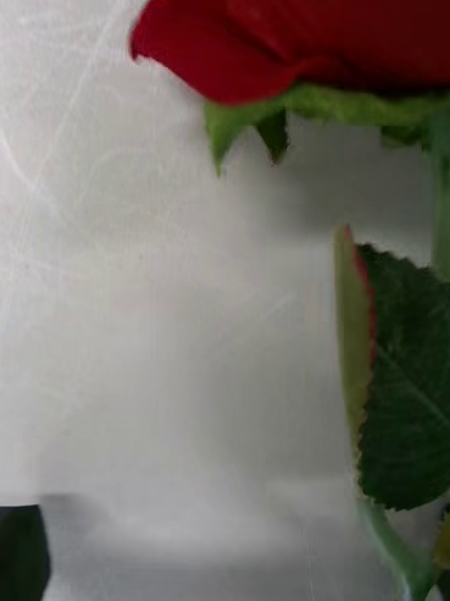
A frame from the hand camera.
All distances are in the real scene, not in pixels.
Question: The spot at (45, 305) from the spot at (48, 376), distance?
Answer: 1.6 cm

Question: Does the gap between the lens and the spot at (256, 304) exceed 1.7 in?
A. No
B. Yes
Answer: B.

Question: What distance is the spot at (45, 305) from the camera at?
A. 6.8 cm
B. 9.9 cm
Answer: B.

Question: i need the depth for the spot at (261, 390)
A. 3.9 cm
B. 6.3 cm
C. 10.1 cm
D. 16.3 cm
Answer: C.

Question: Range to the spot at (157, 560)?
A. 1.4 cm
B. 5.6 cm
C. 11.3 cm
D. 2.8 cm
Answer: C.

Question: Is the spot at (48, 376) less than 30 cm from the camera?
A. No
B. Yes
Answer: B.

